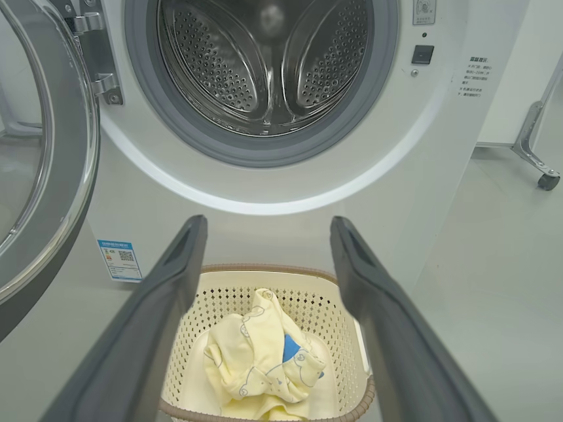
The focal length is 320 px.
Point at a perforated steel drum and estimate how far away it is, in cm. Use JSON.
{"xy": [268, 50], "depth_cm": 41.8}
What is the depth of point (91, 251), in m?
0.728
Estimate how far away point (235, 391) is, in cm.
40.7
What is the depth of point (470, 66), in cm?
35.9
